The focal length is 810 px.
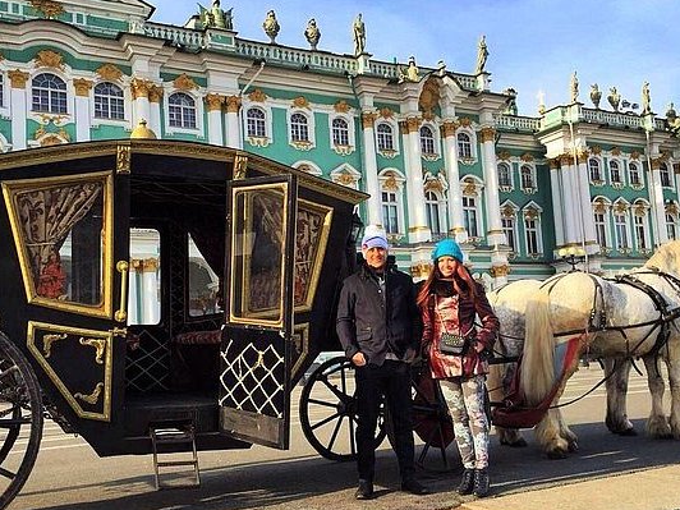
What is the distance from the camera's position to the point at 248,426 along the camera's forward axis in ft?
19.5

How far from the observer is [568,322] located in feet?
27.1

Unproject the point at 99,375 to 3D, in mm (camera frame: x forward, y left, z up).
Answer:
(5698, 1694, -845)

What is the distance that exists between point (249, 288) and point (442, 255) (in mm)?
1522

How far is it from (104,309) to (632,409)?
9.62 metres

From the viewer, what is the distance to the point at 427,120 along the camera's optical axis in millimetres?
33869

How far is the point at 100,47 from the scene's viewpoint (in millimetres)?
26228

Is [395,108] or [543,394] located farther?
[395,108]

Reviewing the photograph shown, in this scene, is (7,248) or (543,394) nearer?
(7,248)

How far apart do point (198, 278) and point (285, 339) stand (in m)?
2.69

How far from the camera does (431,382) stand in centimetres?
737

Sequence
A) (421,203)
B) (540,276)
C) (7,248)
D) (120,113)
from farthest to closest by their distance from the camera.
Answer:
(540,276) > (421,203) > (120,113) > (7,248)

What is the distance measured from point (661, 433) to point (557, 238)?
32.2m

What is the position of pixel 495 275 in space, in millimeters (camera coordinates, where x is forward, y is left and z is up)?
(34452, -6551, -859)

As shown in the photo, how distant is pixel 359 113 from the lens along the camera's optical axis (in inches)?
1274

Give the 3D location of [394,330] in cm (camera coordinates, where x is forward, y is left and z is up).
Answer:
(632, -42, -58)

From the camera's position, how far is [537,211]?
4020 cm

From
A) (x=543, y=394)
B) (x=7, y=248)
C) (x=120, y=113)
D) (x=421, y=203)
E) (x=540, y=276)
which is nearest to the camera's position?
(x=7, y=248)

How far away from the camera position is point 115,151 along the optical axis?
580cm

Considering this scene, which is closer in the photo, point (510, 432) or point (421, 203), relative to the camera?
point (510, 432)

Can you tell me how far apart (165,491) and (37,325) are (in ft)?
6.54

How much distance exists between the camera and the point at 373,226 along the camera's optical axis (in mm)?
6777

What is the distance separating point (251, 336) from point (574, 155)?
36072 millimetres
